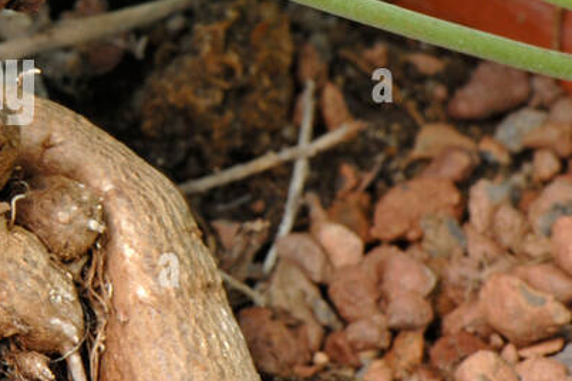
how big is the twig on soil at pixel 296,174 lengthwise
(Unit: millimeters)
=> It measures roughly 31 millimeters.
What's the minimum gripper opening that fits around the twig on soil at pixel 296,174 in millimeters?
=> About 2 millimeters across.
